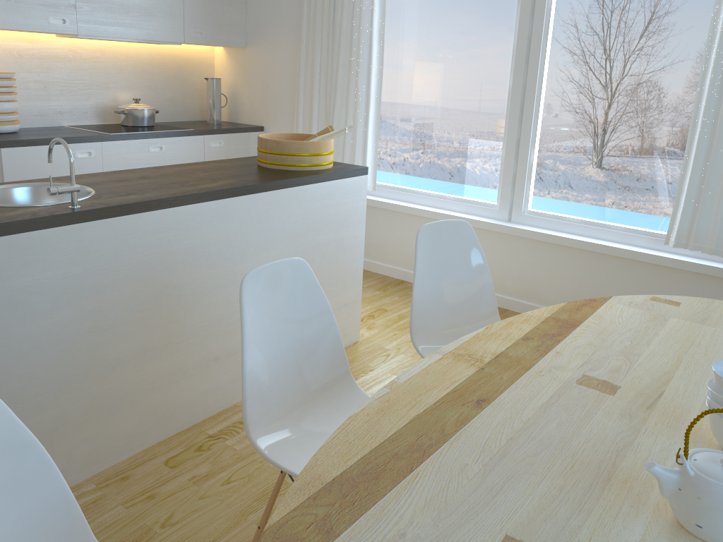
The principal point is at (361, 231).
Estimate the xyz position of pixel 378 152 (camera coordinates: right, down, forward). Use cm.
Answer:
(12, -57, 447)

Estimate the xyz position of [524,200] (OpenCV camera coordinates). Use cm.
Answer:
(100, -19, 385)

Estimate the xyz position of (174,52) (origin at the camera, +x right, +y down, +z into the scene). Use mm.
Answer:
(-1461, -1402, 4890)

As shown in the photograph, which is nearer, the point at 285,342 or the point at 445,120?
the point at 285,342

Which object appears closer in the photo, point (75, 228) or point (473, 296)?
point (75, 228)

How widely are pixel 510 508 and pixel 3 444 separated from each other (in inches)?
33.7

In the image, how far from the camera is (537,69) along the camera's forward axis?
3.65 meters

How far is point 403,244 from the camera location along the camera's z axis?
14.3 feet

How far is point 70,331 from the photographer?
202cm

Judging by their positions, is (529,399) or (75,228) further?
(75,228)

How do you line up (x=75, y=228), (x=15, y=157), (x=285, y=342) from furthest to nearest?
(x=15, y=157) > (x=75, y=228) > (x=285, y=342)

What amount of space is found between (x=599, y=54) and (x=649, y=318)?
2.03m

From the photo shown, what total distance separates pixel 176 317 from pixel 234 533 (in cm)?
80

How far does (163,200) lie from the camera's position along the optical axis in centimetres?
221

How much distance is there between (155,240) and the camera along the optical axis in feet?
7.27

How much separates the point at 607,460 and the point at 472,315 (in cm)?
119

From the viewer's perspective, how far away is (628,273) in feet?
11.4

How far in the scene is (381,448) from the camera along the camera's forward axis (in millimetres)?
1189

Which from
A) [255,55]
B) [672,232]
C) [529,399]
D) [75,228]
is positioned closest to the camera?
[529,399]

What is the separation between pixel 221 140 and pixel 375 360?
2308 mm

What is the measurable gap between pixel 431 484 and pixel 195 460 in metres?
1.47

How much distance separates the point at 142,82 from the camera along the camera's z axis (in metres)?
4.72

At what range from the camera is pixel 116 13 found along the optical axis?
4.04 meters
